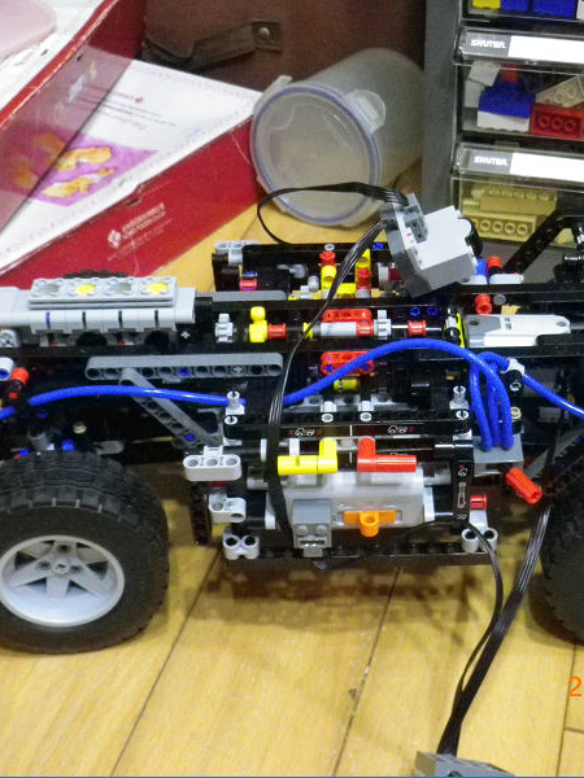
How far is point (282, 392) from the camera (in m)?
0.514
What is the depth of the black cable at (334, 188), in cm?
59.8
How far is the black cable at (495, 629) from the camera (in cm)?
52.2
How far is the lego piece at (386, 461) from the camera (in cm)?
50.6
